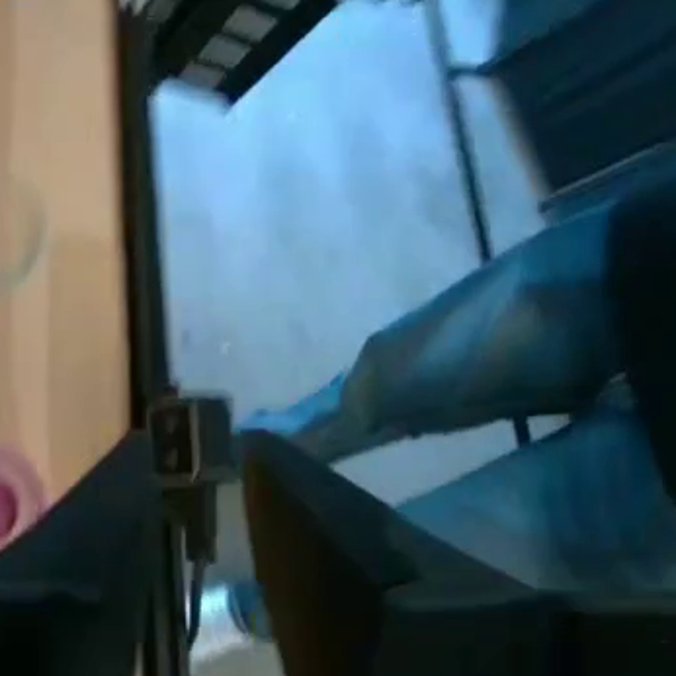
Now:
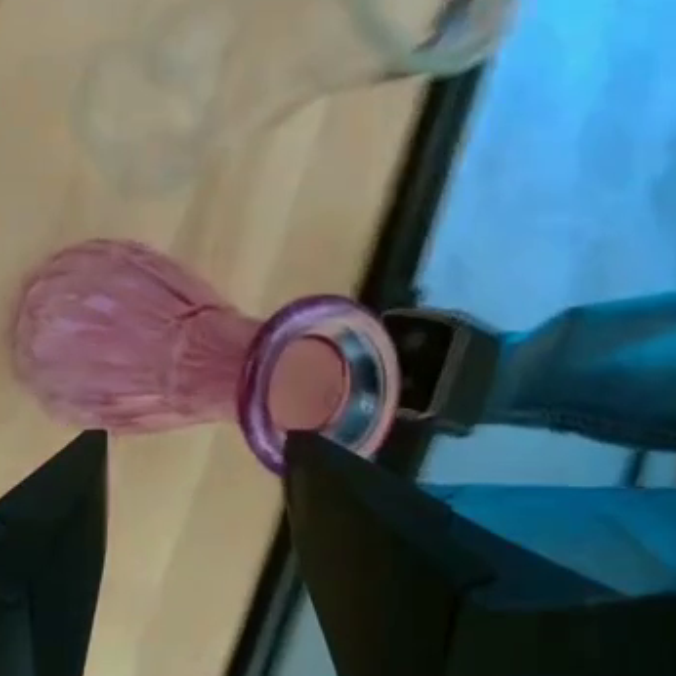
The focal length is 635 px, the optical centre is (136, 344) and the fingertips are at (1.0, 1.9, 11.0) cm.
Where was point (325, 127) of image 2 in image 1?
[52, 283]
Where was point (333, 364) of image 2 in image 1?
out of view
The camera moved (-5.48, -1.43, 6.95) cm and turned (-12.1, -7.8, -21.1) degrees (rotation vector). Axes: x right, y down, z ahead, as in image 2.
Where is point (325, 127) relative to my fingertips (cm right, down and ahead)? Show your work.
In image 1: (52, 283)
Lens distortion: small
Corrected for the turn = (52, 283) rotated by (12.1, 7.8, 21.1) degrees = (189, 135)
Disparity in x = 189 - 325 = -136 px
Pixels from centre = 189 - 136 = 53 px
Depth = (focal length · move right - pixels from centre · move ahead) / disparity = (635 · (-5.48) - 53 · 6.95) / (-136) = (-3479.8 - 368.35) / (-136) = -3848.15 / (-136) = 28.3 cm
Right of the camera = (x - centre x) · depth / focal length = (325 - 136) · 28.3 / 635 = 8.4 cm
Down from the camera = (y - centre y) · depth / focal length = (127 - 344) · 28.3 / 635 = -9.7 cm
Offset = (right, down, depth) - fingertips = (8.4, -9.7, 28.3) - (1.0, 1.9, 11.0) = (7.4, -11.6, 17.3) cm
Is that point where the fingertips would close? no
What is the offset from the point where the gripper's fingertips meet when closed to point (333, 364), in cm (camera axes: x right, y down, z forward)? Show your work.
In image 1: out of view, so can't triangulate
Estimated depth ≈ 11.3 cm
Right of the camera = (x - centre x) · depth / focal length = (333 - 136) · 11.3 / 635 = 3.5 cm
Down from the camera = (y - centre y) · depth / focal length = (364 - 344) · 11.3 / 635 = 0.4 cm
Offset = (right, down, depth) - fingertips = (3.5, 0.4, 11.3) - (1.0, 1.9, 11.0) = (2.5, -1.5, 0.3) cm
Is that point where the fingertips would close? maybe
